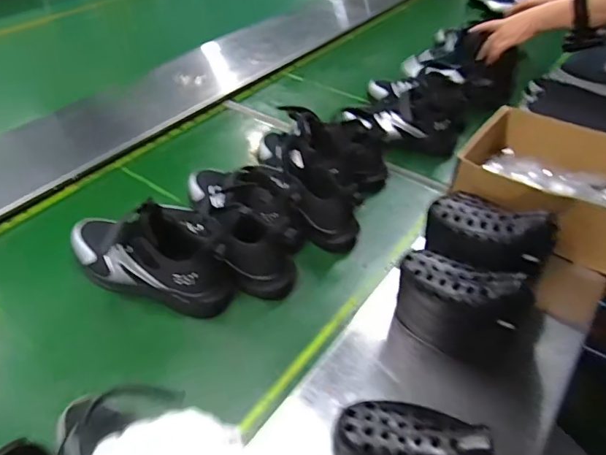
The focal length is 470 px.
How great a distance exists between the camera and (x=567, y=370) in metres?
0.588

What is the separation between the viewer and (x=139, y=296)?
2.145ft

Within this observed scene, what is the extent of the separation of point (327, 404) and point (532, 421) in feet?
0.770

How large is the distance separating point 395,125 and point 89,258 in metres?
0.651

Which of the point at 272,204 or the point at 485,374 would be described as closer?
the point at 485,374

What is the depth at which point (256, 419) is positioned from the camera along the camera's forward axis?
1.755 ft

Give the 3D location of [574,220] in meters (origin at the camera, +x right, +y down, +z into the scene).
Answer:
(0.367, -0.010, 0.698)

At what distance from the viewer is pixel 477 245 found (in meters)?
0.574

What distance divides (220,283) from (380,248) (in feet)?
1.040

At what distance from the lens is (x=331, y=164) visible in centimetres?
81.0

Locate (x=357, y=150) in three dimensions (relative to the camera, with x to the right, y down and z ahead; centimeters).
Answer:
(8.6, -12.9, 80.1)

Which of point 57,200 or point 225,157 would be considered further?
point 225,157

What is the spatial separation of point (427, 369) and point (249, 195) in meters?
0.358

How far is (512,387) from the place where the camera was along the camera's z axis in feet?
1.911

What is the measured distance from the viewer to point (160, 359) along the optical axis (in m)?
0.604

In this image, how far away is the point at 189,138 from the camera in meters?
1.003

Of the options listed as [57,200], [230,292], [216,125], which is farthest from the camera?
[216,125]

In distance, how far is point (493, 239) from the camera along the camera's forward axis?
1.844ft

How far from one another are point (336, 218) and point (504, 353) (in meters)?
0.300

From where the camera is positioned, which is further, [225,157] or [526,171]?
[225,157]

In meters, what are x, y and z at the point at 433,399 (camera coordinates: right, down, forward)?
(0.144, 0.196, 0.551)

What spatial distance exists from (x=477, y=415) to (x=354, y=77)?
106.1 centimetres

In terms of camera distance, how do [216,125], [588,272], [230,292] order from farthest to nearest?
[216,125] > [588,272] > [230,292]
